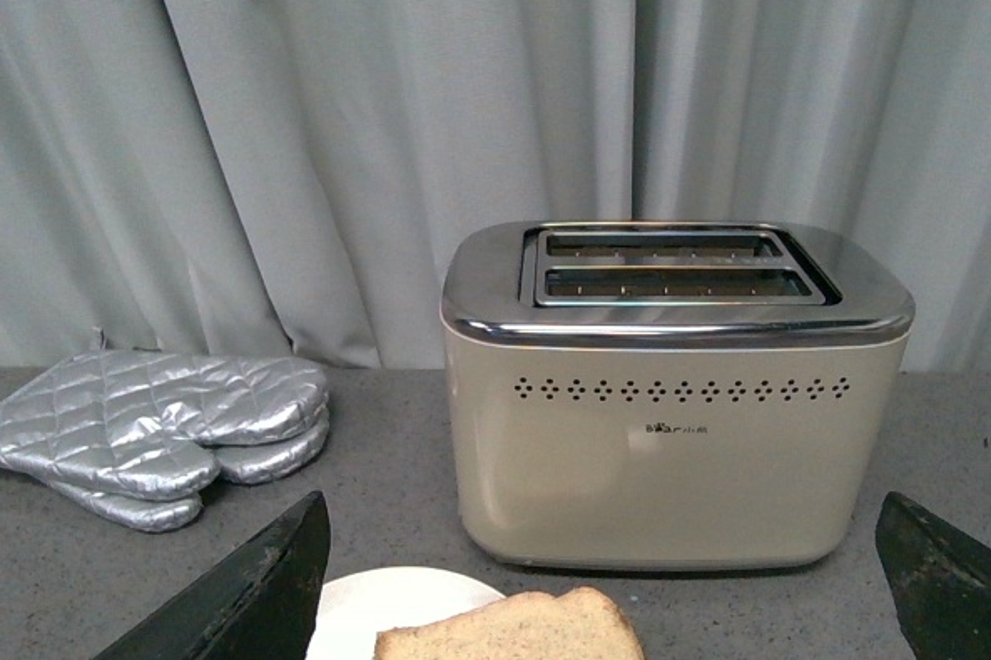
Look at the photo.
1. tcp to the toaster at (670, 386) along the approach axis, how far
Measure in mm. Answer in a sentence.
Measured along the approach axis, the fingertips are short of the toaster at (670, 386) by 207 mm.
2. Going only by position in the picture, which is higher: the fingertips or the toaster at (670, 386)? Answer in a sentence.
The toaster at (670, 386) is higher in the picture.
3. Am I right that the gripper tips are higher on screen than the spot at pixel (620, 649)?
Yes.
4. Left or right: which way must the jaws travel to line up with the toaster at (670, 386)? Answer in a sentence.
Relative to my fingers, the toaster at (670, 386) is on my right.
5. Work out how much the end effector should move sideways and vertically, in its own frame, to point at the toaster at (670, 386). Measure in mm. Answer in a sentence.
Aligning the claw with the toaster at (670, 386) in the gripper's own frame takes 59 mm to the right and 109 mm down.
